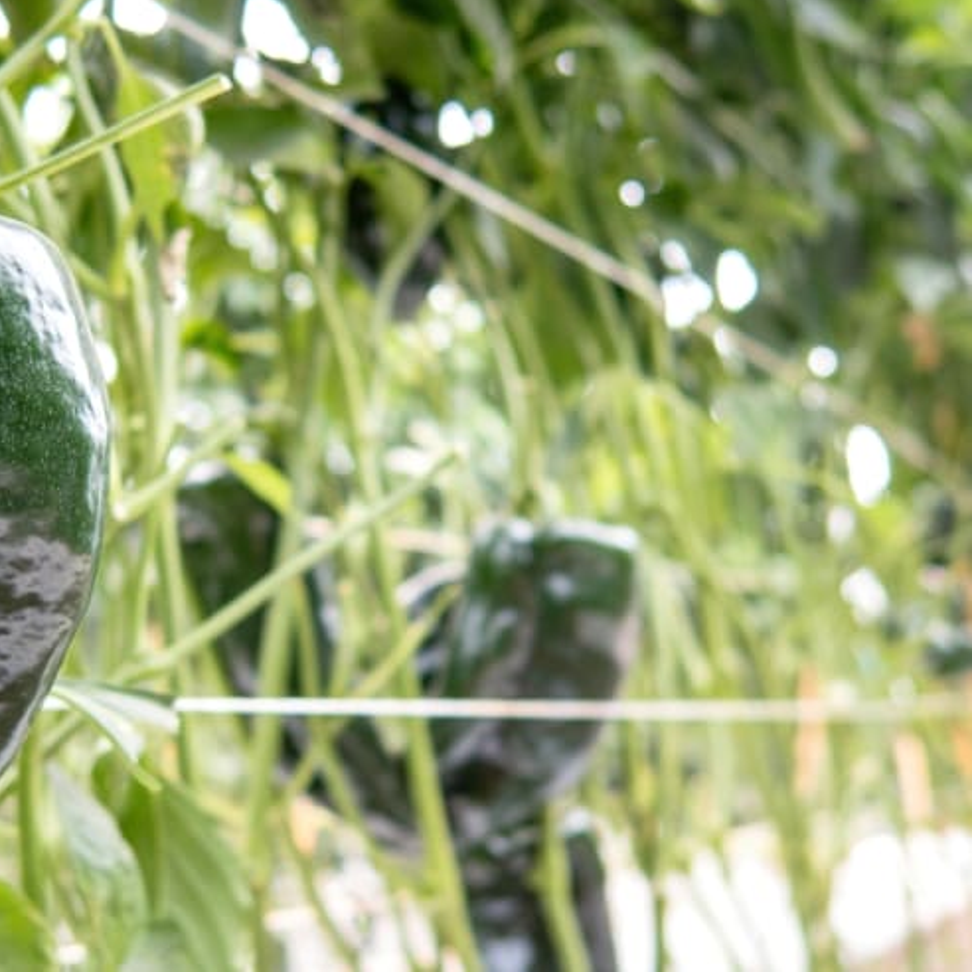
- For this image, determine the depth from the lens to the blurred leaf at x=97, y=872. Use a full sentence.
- From where the picture was taken, the blurred leaf at x=97, y=872 is about 50.3 centimetres away.
